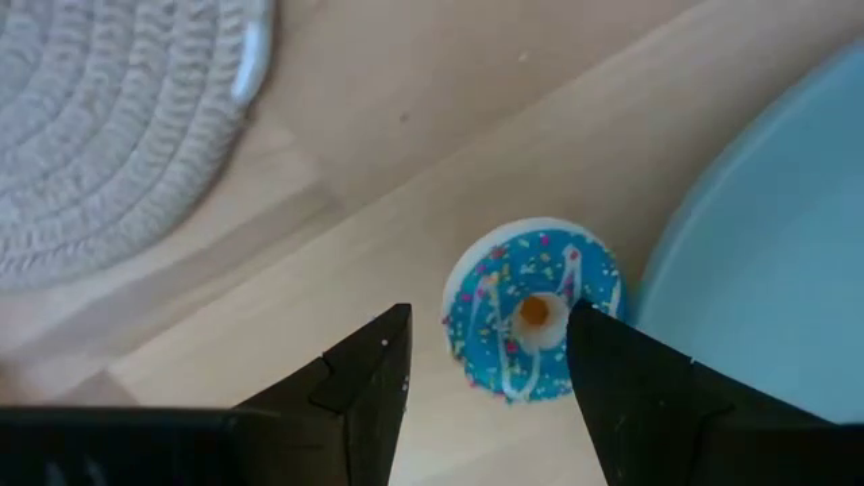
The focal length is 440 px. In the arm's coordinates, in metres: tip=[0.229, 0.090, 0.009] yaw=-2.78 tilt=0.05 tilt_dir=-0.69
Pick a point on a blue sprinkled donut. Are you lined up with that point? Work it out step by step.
Blue sprinkled donut: at (536, 311)
Going straight down, the gripper lands at: (476, 323)
Error right in the image ~ 0.014 m
Error up in the image ~ 0.004 m
Image right, in the arm's axes = (cos(yaw), sin(yaw)) = (cos(-2.78), sin(-2.78)) = (-0.935, -0.354)
Image up, in the arm's axes = (-sin(yaw), cos(yaw)) = (0.354, -0.935)
Move = error right * image right + error up * image up = 0.014 * (-0.935, -0.354) + 0.004 * (0.354, -0.935) = (-0.012, -0.009) m
New position = tip + move = (0.229, 0.090) + (-0.012, -0.009) = (0.217, 0.081) m
Length of the move = sqrt((-0.012)**2 + (-0.009)**2) = 0.015 m
Lined up (within 0.02 m)? 0.015 < 0.02, so yes
